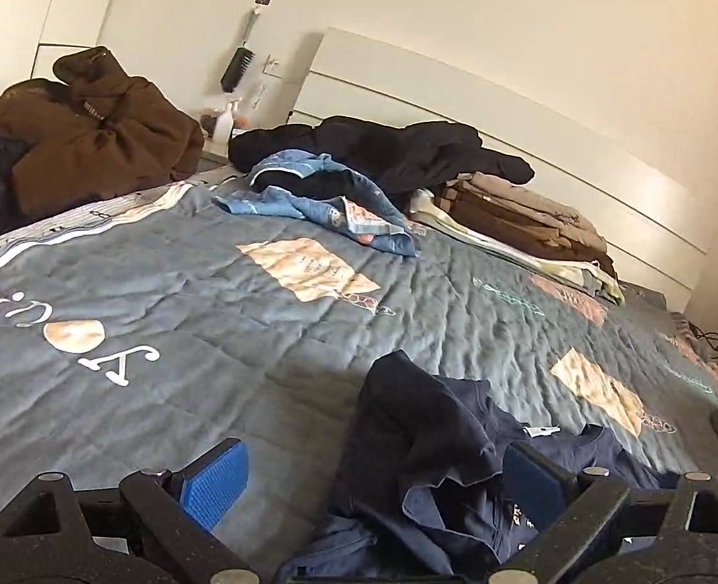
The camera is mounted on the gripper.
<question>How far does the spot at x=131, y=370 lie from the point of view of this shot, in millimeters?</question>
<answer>393 millimeters.</answer>
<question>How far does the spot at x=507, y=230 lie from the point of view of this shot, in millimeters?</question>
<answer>1301 millimeters.</answer>
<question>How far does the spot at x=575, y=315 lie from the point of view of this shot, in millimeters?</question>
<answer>1097 millimeters.</answer>
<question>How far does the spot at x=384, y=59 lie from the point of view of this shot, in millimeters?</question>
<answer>1610 millimeters.</answer>
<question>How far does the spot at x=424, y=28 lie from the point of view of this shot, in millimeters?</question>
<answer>1596 millimeters.</answer>
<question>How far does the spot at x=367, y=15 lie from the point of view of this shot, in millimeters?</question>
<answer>1623 millimeters.</answer>
